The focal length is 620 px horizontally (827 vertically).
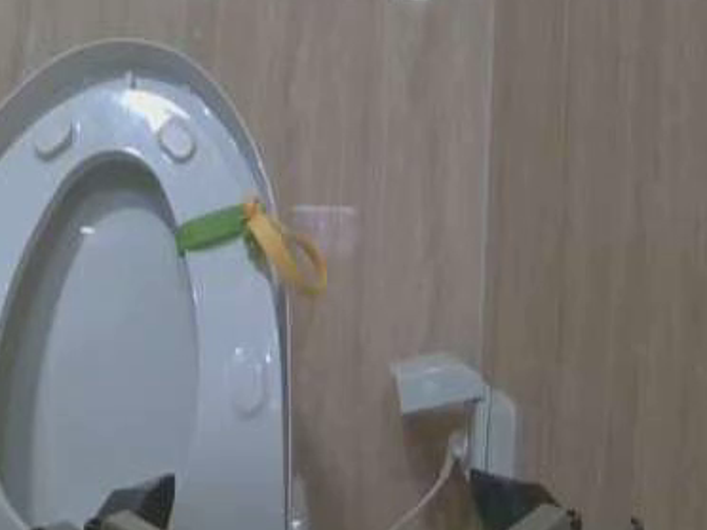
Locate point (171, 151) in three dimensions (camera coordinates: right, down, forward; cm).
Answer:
(-18.9, -8.9, 62.8)

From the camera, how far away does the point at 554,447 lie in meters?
0.70

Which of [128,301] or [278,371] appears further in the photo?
[128,301]

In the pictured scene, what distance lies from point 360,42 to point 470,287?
0.32 m

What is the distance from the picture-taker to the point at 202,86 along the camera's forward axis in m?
0.67

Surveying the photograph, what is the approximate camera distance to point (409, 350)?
0.90 meters

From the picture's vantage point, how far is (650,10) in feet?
1.80

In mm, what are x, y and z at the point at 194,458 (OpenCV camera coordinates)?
(-141, 128, 529)

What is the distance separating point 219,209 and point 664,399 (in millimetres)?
413

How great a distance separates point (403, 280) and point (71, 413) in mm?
482

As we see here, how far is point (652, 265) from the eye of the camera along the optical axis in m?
0.53

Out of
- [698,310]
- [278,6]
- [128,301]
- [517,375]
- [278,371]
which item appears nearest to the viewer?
[698,310]

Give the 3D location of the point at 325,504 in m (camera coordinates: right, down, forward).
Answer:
(-0.042, 0.260, 0.882)

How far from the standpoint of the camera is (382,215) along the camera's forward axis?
91.5 cm

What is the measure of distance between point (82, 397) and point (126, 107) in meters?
0.24

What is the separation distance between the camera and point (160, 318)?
635mm

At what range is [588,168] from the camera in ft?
2.12

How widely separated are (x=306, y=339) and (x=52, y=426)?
1.243 feet

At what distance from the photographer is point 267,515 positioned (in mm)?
516

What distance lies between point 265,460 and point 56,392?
24.9 centimetres

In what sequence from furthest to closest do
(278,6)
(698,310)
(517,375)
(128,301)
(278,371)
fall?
(278,6) → (517,375) → (128,301) → (278,371) → (698,310)

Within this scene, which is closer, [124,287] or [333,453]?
[124,287]

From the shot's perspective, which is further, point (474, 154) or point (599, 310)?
point (474, 154)
